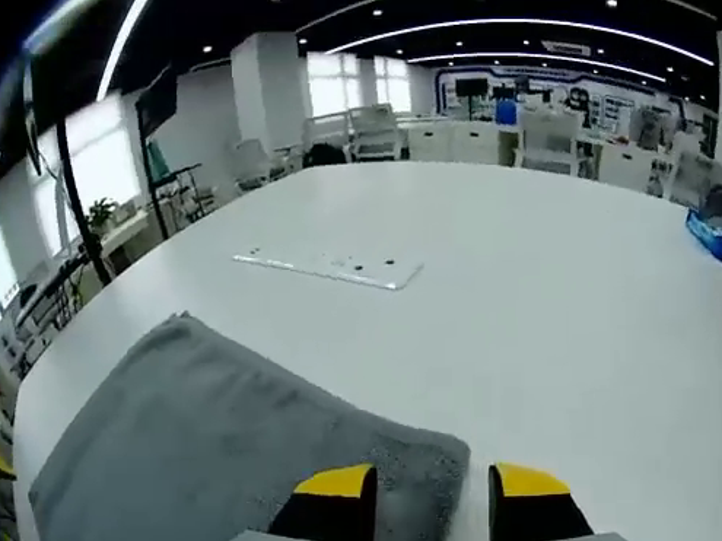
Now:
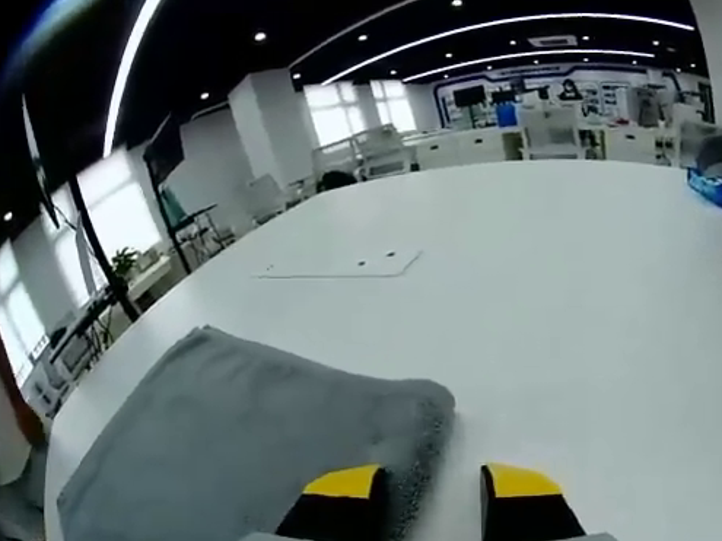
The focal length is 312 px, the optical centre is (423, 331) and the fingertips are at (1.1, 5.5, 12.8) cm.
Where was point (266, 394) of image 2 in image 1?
[259, 415]
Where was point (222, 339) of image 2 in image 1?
[204, 334]
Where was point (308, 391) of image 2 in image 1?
[307, 419]
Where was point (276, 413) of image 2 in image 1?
[271, 442]
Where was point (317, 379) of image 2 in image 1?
[318, 408]
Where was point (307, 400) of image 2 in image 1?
[305, 430]
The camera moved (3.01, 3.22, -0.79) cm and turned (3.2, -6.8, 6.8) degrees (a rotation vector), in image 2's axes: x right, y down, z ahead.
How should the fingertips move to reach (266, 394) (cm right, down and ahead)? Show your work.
In image 1: (259, 415)
Lens distortion: too large to triangulate
Estimated depth ~ 18.6 cm
Right of the camera ~ -10.5 cm
Down from the camera ~ 4.2 cm
From the fingertips = (right, down, depth) - fingertips = (-10.5, 4.2, 18.6) - (1.1, 5.5, 12.8) = (-11.6, -1.3, 5.8) cm
Would the fingertips close on that exact spot? no
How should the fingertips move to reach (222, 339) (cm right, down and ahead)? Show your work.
In image 1: (204, 334)
Lens distortion: too large to triangulate
Estimated depth ~ 27.1 cm
Right of the camera ~ -20.6 cm
Down from the camera ~ 0.8 cm
From the fingertips = (right, down, depth) - fingertips = (-20.6, 0.8, 27.1) - (1.1, 5.5, 12.8) = (-21.7, -4.7, 14.3) cm
Would the fingertips close on that exact spot? no
